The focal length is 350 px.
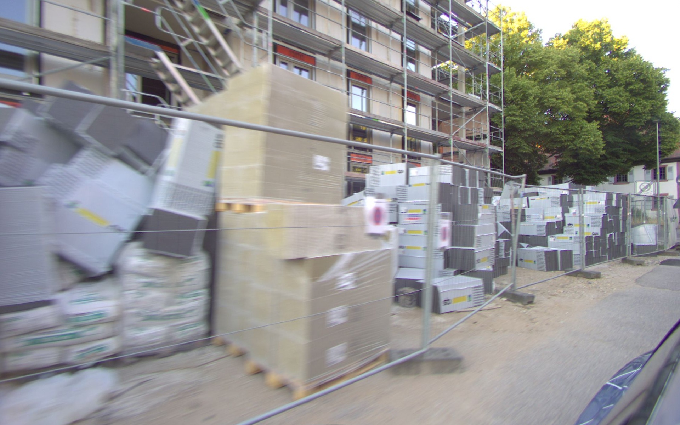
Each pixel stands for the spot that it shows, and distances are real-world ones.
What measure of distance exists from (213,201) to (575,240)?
9990 mm

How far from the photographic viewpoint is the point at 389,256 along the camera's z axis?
5611mm

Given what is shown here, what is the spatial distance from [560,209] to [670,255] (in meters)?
3.99

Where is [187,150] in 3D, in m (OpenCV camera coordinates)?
(-1.57, -0.59, 3.74)

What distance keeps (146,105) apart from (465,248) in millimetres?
6082

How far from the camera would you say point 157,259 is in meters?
3.56

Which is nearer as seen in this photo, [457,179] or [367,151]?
[457,179]

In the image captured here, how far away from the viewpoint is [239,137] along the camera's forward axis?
378cm

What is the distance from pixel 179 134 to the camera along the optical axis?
380cm

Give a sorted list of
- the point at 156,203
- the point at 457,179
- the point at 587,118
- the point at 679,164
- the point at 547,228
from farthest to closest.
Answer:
the point at 679,164 → the point at 587,118 → the point at 547,228 → the point at 457,179 → the point at 156,203

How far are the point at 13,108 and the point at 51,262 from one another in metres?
3.02

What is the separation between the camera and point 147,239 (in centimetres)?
333

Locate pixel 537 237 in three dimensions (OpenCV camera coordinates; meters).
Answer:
(6.18, 0.87, 10.78)

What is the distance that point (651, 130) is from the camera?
3177 centimetres

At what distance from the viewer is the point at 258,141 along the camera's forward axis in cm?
351

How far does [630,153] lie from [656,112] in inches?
142

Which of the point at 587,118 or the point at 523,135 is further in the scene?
the point at 587,118

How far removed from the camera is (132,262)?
11.3 ft

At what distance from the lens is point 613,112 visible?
3061cm

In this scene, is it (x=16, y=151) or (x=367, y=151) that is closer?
(x=16, y=151)

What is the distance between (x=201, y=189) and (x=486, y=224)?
536cm

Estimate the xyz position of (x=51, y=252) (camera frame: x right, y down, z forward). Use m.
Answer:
(-2.48, 0.37, 3.07)

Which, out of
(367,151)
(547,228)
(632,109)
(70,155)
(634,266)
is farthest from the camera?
(632,109)
